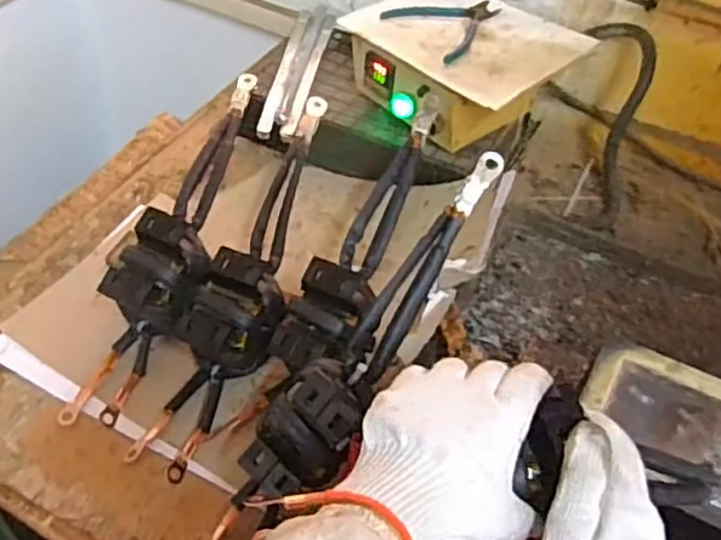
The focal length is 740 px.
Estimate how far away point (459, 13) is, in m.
0.90
